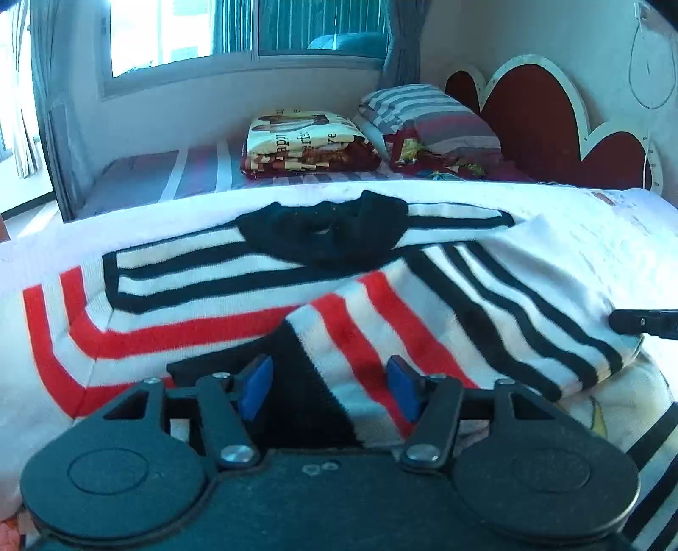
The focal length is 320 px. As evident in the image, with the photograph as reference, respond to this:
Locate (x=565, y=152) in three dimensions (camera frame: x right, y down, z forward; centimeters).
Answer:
(99.7, -57.4, 98.0)

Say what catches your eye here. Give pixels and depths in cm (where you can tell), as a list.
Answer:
- striped pillow [428, 112]: 114.7 cm
- striped mattress [170, 173]: 111.3 cm
- folded patterned blanket [304, 142]: 102.1 cm
- red headboard [537, 115]: 105.5 cm
- wide window [212, 29]
- pale wall [615, 51]

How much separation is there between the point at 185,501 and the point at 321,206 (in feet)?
0.919

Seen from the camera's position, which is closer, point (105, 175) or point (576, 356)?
point (576, 356)

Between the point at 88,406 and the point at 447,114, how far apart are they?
142.4 cm

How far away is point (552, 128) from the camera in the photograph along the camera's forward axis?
3.302 ft

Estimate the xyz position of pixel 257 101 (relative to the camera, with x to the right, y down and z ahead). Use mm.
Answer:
(-392, -948, 1388)

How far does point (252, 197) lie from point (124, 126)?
1.496m

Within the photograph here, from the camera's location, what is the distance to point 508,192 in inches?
15.73

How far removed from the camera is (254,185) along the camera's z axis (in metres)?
1.001

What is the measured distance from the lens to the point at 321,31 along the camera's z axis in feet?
4.653

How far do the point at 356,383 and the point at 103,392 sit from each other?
0.465ft

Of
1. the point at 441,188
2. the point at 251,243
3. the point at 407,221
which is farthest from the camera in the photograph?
the point at 441,188

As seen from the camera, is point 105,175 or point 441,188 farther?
point 105,175

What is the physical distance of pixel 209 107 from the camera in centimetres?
131.7

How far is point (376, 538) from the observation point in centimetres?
4.0

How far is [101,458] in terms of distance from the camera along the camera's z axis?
0.048 meters

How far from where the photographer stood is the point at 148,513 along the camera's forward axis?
0.127ft
